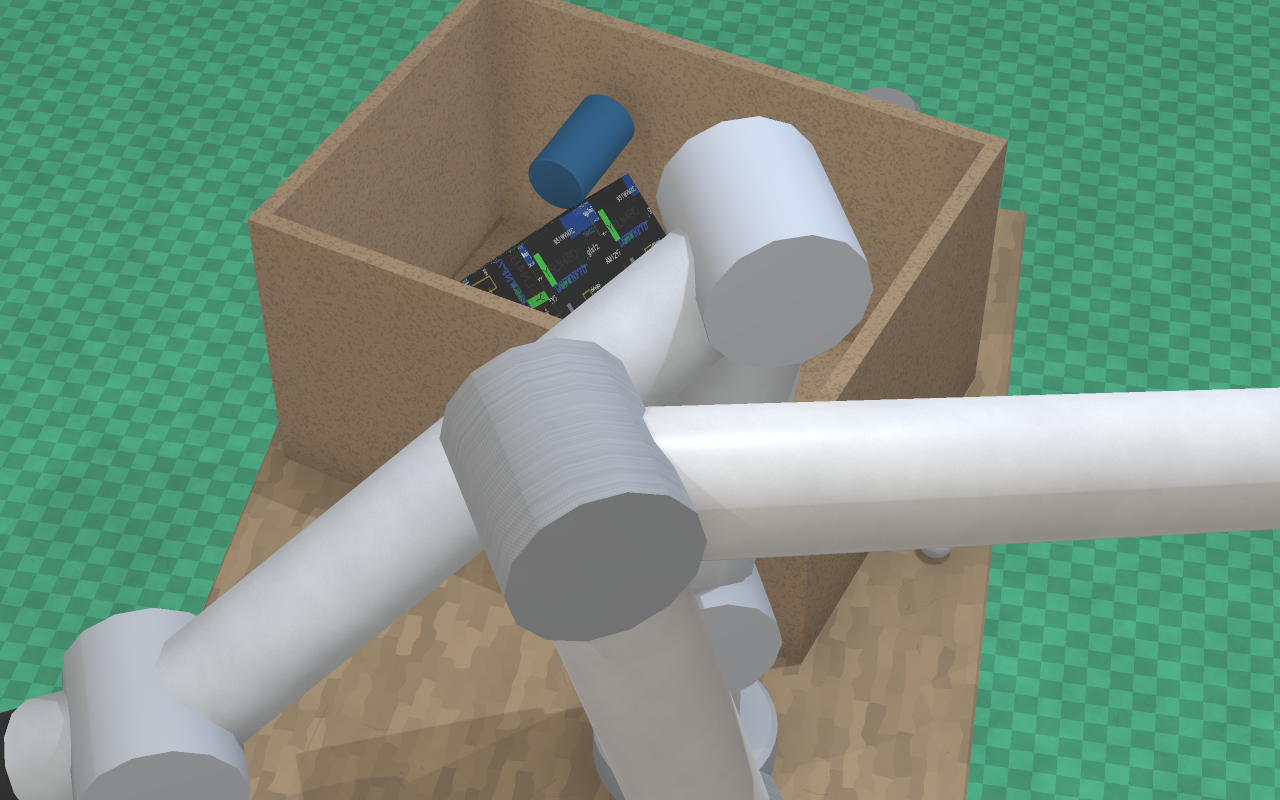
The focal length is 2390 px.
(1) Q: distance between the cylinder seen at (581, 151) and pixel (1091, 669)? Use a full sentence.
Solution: The actual distance between the cylinder seen at (581, 151) and pixel (1091, 669) is close to 1.06 metres.
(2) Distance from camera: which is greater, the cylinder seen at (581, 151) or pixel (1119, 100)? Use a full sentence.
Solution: Depth comparison of the cylinder seen at (581, 151) and pixel (1119, 100): the farther is pixel (1119, 100).
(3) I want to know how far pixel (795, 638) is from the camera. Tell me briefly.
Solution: The depth at pixel (795, 638) is 1.53 metres.
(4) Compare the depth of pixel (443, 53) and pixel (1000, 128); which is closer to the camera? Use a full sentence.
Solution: The nearer to the camera, of pixel (443, 53) and pixel (1000, 128), is pixel (443, 53).
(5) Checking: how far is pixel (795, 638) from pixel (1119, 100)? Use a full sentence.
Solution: The real-world distance between pixel (795, 638) and pixel (1119, 100) is approximately 1.77 metres.
